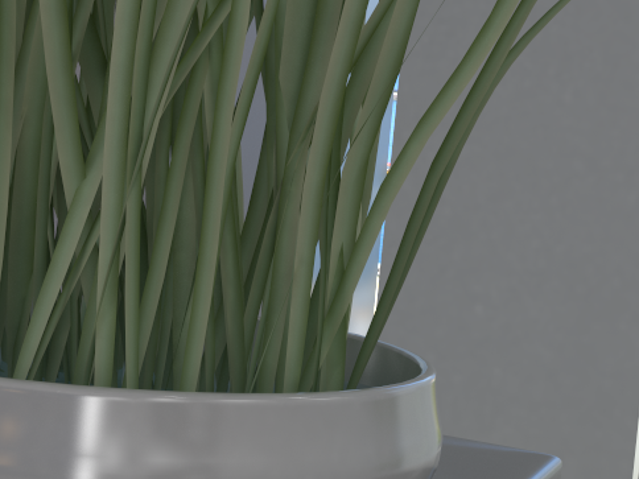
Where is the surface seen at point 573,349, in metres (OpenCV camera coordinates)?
(0.68, 0.29, 3.17)

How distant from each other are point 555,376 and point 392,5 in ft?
9.92

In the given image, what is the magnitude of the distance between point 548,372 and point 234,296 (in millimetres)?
3061

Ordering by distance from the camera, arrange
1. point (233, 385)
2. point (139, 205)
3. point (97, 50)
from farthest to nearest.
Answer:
point (97, 50)
point (233, 385)
point (139, 205)

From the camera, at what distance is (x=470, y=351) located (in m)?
3.27

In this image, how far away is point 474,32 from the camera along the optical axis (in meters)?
3.28

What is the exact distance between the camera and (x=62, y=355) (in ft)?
0.81

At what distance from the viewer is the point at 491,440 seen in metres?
3.25

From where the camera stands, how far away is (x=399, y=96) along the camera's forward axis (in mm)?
3357

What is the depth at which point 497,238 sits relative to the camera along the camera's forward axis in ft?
10.7

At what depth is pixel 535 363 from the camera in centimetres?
321

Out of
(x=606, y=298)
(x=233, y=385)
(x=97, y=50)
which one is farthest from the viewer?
(x=606, y=298)

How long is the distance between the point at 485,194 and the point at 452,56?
0.40 m

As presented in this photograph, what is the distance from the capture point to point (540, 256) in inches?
126

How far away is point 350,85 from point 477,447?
3.00 feet

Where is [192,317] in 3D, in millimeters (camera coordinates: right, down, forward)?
(-22, 14, 203)

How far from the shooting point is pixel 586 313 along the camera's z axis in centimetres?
316

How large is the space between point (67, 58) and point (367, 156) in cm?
6

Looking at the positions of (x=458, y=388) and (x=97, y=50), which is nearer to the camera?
(x=97, y=50)

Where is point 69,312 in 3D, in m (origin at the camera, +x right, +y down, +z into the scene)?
(-0.05, 0.02, 0.24)

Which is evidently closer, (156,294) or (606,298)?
(156,294)

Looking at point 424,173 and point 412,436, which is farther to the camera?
point 424,173

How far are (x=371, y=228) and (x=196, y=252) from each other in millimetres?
43
